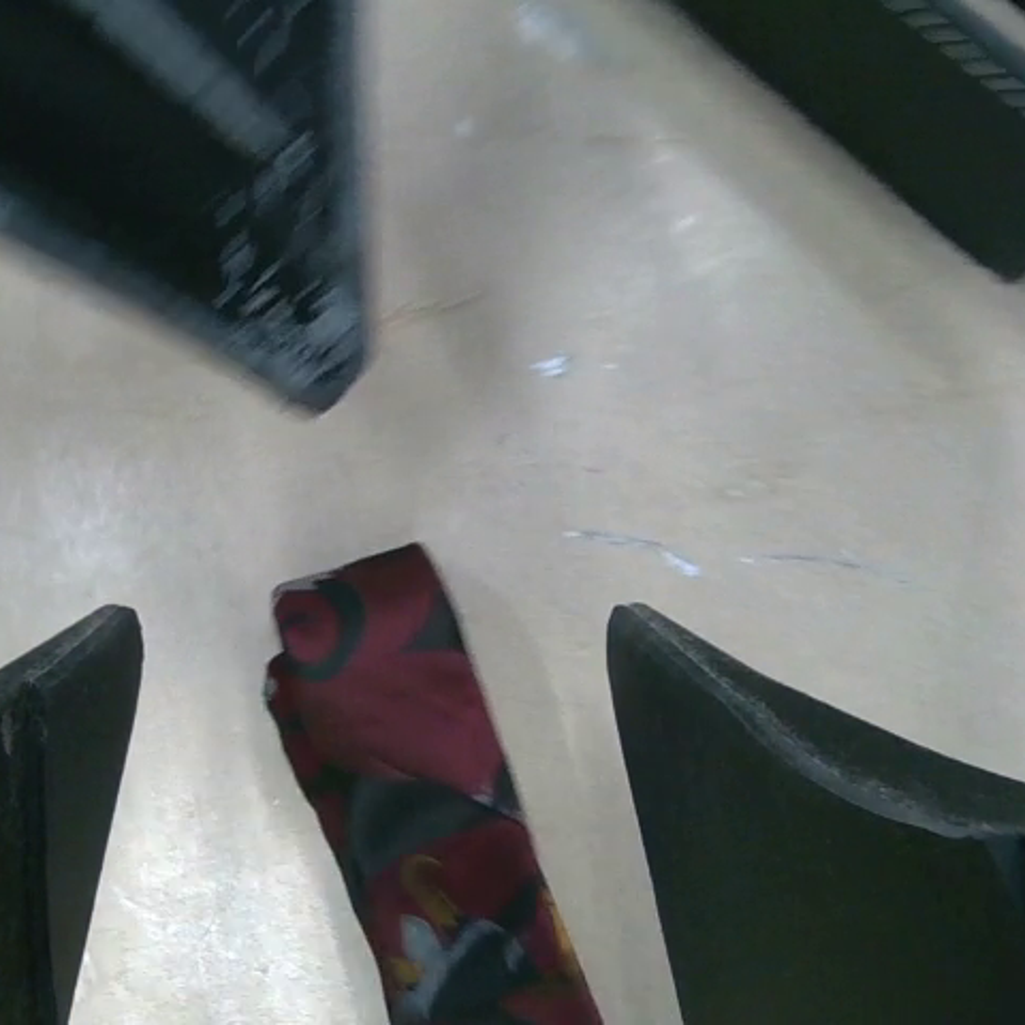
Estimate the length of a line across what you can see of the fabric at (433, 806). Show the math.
Actual span ≈ 3.7 cm
Endpoints: (329, 844), (512, 778)
Span in pixels = √((512 − 329)² + (844 − 778)²) = 195 px
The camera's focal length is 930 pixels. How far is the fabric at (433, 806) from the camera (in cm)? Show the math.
Depth = focal length × actual span / span in pixels = 930 × 3.7 / 195 = 17.6 cm
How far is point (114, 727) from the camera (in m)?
0.136
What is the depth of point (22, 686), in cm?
10.6
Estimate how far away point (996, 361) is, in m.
0.208
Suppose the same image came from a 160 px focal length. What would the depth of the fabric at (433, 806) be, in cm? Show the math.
Depth = focal length × actual span / span in pixels = 160 × 3.7 / 195 = 3.0 cm
